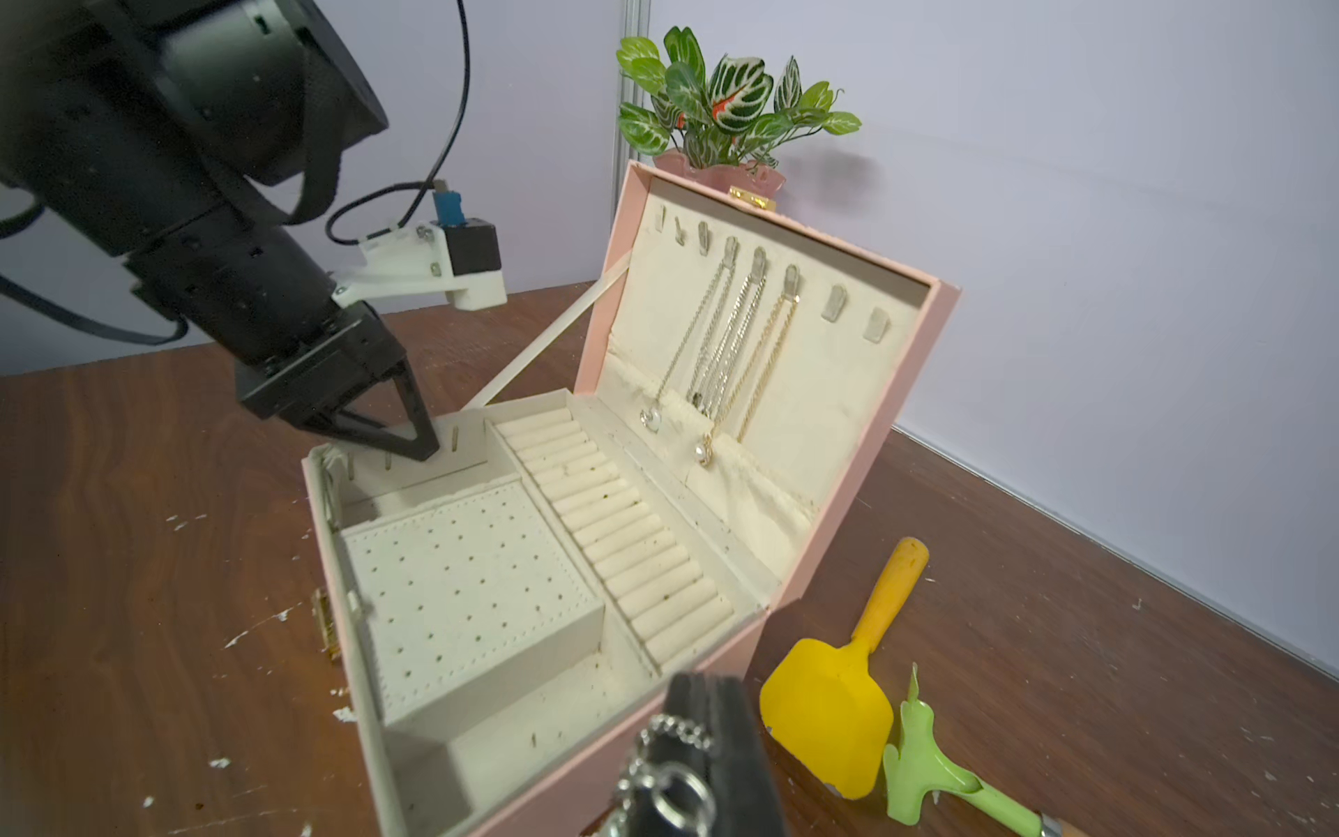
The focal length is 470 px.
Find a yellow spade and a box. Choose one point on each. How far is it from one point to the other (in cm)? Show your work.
Yellow spade: pixel (825, 707), depth ≈ 29.4 cm
Box: pixel (555, 565), depth ≈ 28.1 cm
Difference in the image plane ≈ 18.7 cm
Depth difference = 29.4 - 28.1 = 1.3 cm
Straight-line distance = √(difference in the image plane² + depth difference²) = √(18.7² + 1.3²) = 18.7 cm
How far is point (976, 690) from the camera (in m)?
0.331
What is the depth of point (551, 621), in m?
0.251
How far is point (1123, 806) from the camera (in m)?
0.285
